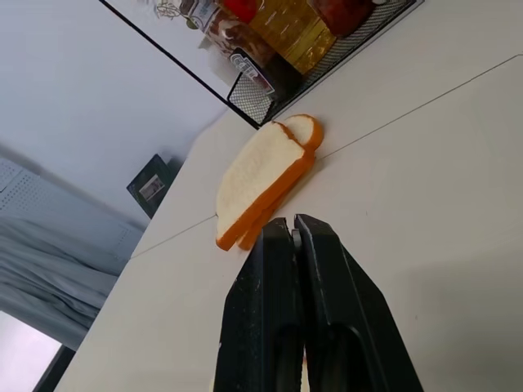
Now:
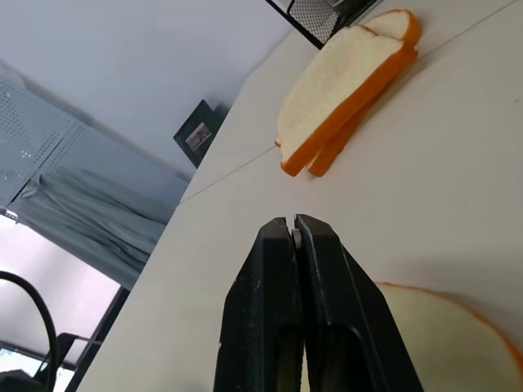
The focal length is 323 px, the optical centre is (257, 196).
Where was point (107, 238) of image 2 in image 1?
[50, 293]
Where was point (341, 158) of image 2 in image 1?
hidden
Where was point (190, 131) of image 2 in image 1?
[144, 181]
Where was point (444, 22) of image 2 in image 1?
[337, 133]
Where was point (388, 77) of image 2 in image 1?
[296, 174]
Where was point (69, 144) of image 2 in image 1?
[13, 194]
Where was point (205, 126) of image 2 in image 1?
[159, 178]
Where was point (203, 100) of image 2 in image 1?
[156, 154]
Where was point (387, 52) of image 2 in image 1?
[294, 157]
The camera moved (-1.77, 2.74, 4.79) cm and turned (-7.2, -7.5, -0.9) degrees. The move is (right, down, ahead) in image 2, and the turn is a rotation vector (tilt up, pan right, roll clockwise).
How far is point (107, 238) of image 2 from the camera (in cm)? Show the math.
In image 1: (50, 293)
Lens distortion: small
With the camera's turn undone = (50, 293) rotated by (7.2, 7.5, 0.9) degrees = (109, 242)
Disparity in y = 242 - 238 = 4 px, too small to triangulate
Depth ≈ 136.7 cm
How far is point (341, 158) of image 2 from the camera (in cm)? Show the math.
In image 1: hidden, so can't triangulate
Depth ≈ 22.8 cm
